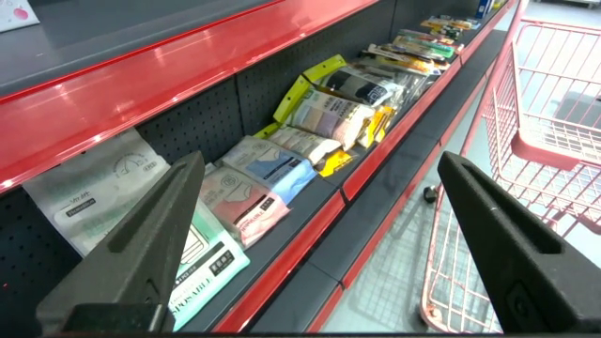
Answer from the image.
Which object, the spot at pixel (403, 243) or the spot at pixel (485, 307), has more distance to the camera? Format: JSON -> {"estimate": "spot at pixel (403, 243)"}
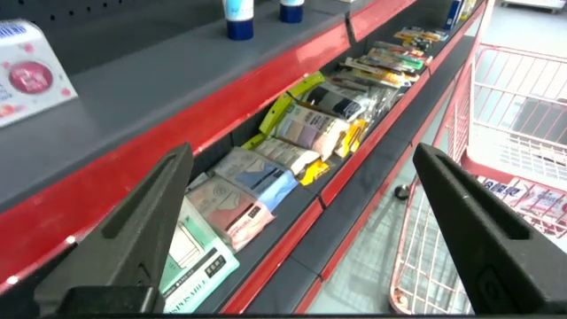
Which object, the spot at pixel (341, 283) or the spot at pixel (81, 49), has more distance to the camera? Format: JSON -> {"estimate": "spot at pixel (341, 283)"}
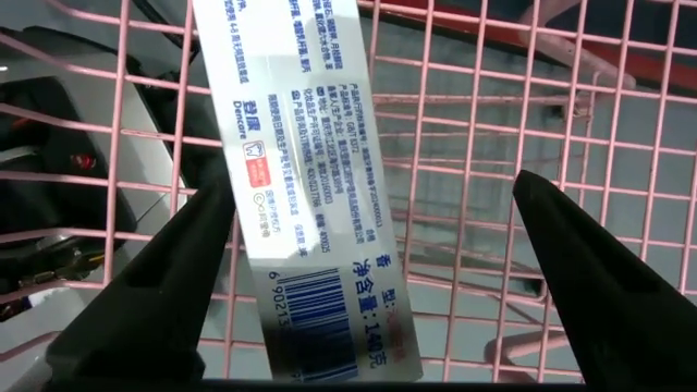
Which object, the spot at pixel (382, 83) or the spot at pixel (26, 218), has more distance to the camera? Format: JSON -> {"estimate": "spot at pixel (382, 83)"}
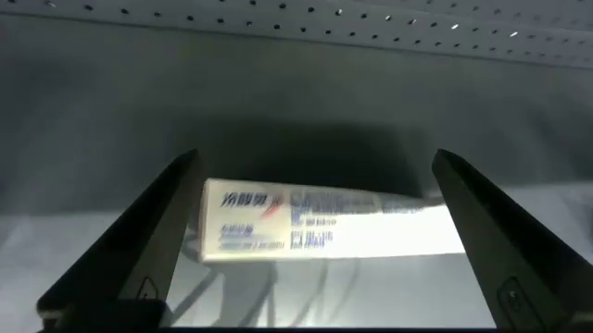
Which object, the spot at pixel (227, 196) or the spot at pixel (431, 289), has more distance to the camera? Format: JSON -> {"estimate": "spot at pixel (431, 289)"}
